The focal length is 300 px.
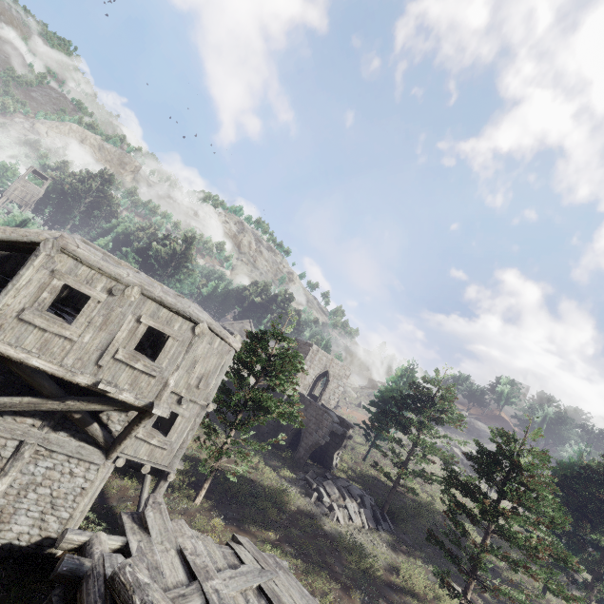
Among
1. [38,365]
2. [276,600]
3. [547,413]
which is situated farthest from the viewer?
[547,413]

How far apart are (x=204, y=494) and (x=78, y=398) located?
936 centimetres

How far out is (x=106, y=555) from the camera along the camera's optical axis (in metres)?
5.04

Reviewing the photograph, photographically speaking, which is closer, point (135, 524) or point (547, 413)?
point (135, 524)

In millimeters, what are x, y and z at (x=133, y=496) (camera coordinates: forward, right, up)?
(14227, -7854, -9125)

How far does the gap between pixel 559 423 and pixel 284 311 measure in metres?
66.6

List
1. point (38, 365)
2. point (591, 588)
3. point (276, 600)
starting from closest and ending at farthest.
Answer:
point (276, 600), point (38, 365), point (591, 588)

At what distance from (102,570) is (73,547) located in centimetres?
104

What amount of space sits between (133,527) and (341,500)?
57.0 ft

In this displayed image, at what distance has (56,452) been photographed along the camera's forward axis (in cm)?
988

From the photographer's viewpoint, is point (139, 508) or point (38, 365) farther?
point (139, 508)

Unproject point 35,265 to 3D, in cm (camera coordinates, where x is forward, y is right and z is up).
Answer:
(777, -678, 91)

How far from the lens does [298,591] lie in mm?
6704

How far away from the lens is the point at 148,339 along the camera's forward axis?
17456 millimetres

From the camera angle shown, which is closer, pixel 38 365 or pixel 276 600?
pixel 276 600

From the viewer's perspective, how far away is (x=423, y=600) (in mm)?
14512

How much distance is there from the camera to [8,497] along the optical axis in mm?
9315

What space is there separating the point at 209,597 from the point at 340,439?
2311 cm

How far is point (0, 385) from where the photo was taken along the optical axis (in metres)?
9.16

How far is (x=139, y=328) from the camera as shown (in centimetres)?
900

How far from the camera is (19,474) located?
9.43 m

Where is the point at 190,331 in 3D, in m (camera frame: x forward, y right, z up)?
(9.78, -3.57, -0.96)

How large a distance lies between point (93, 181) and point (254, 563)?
216 ft
